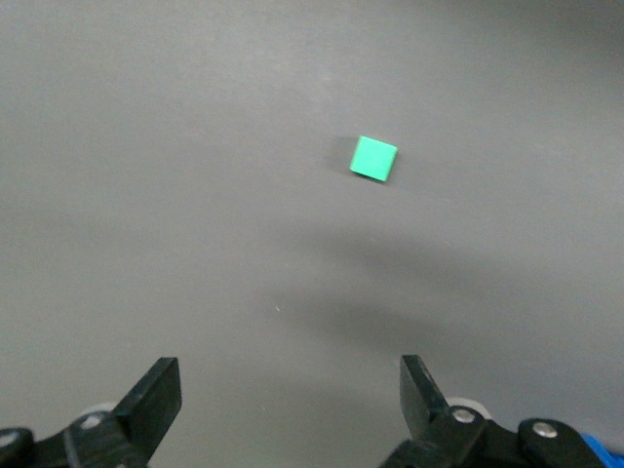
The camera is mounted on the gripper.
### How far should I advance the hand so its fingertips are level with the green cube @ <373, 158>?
8.9 inches

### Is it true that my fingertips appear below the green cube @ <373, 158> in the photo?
Yes

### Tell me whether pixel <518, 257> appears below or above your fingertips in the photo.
Above

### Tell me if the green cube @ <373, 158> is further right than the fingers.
Yes

